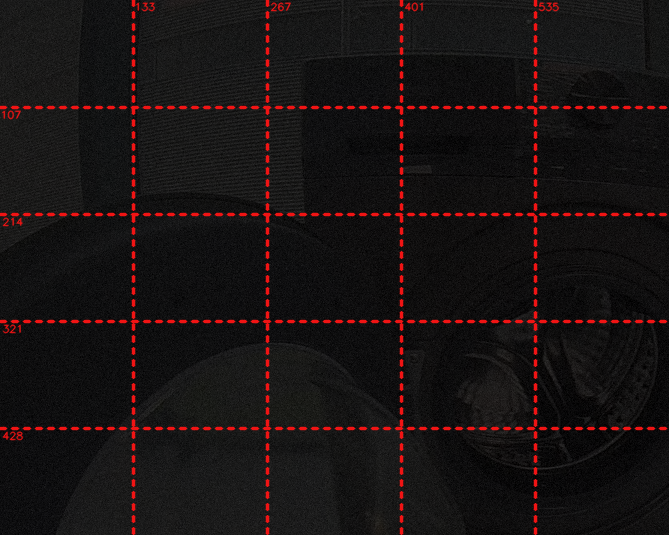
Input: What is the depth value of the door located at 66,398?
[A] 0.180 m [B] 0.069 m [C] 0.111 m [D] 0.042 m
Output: A
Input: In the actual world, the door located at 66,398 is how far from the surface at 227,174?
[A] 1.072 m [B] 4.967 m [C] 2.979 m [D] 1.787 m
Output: A
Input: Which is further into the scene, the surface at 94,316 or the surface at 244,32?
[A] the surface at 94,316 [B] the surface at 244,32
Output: B
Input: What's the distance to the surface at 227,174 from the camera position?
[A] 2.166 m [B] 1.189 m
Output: B
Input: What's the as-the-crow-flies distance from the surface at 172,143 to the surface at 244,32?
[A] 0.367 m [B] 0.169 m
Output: A
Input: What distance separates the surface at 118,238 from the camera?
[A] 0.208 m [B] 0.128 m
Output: A
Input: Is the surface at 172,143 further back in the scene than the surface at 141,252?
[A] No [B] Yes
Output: B
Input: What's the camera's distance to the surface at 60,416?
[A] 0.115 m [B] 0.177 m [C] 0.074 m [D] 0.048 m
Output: B
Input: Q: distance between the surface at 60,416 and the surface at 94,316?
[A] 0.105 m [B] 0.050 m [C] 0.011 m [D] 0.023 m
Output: B
